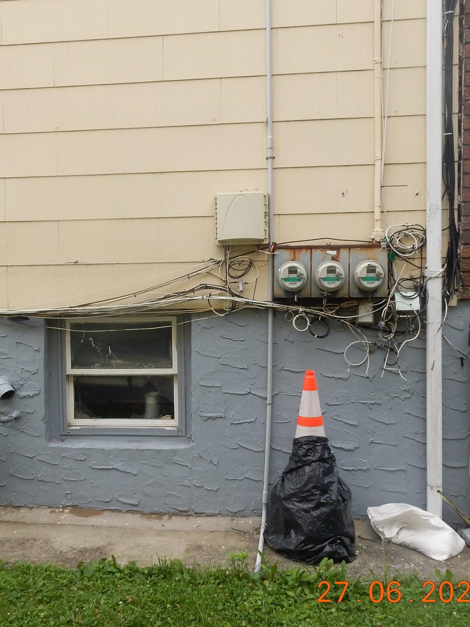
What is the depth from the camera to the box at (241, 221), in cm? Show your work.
Edge pixels: (241, 191), (241, 244)
Real span parallel to the image plane ~ 32.9 cm
Span in pixels = 244 - 191 = 53 px
Focal length ~ 660 px
Depth = focal length * real span / span in pixels = 660 * 32.9 / 53 = 409.7 cm
